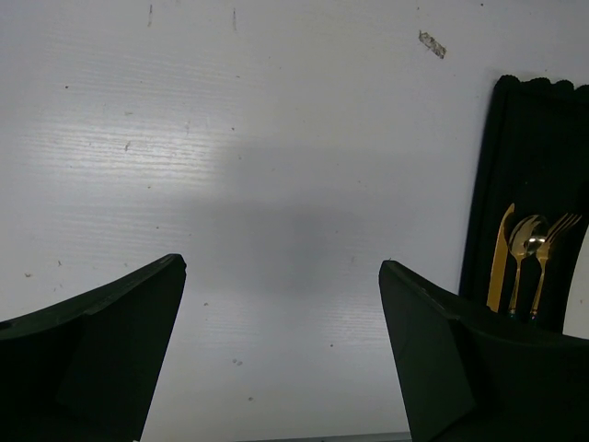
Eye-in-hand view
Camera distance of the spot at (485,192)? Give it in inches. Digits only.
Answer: 13.5
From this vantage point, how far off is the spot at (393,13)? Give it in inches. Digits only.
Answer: 12.2
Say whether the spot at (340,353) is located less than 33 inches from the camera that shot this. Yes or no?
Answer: Yes
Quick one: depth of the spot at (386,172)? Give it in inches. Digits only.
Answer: 13.0
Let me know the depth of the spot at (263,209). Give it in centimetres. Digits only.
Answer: 31.6
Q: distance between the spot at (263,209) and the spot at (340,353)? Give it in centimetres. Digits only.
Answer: 15.9
